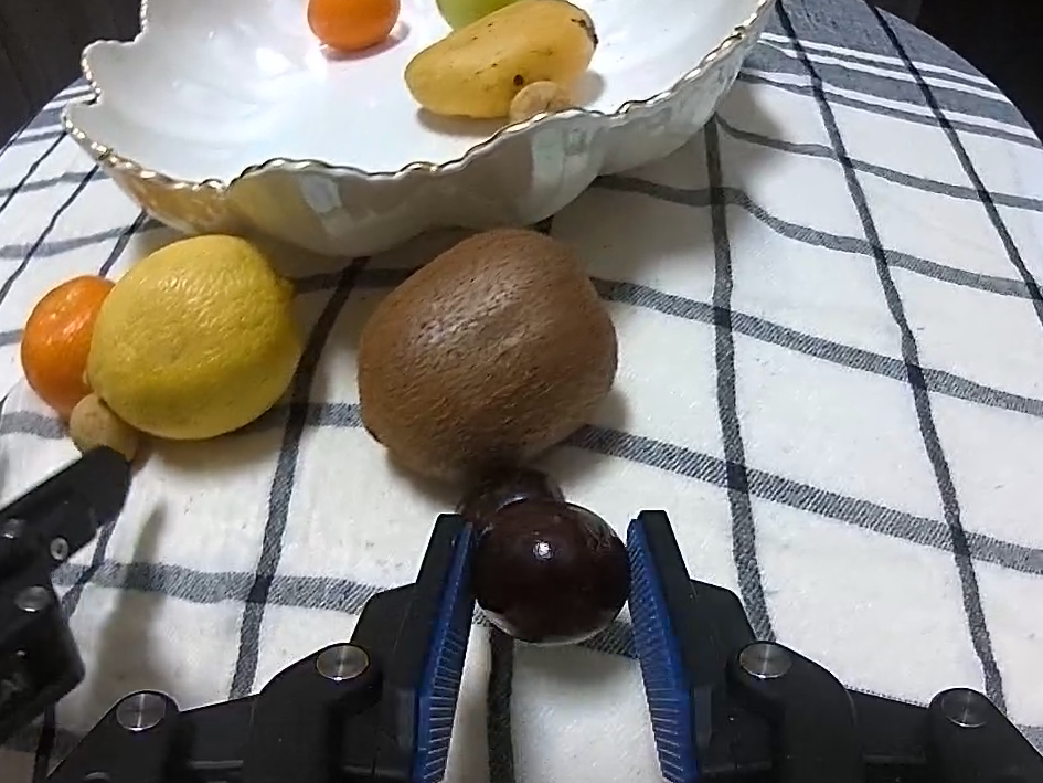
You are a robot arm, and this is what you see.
Question: Which vertical rule-of-thirds line is the checked cloth seen at column 884, row 403 farther from: left or right?
Answer: Left

Question: To set a sponge in the opposite half of the image from the part of the white bowl seen at column 222, row 119, should the robot put it in the right or left half?
Answer: Right

Question: If this photo were printed as a transparency, would the checked cloth seen at column 884, row 403 appear on the right or left when viewed face-down?
Answer: Left

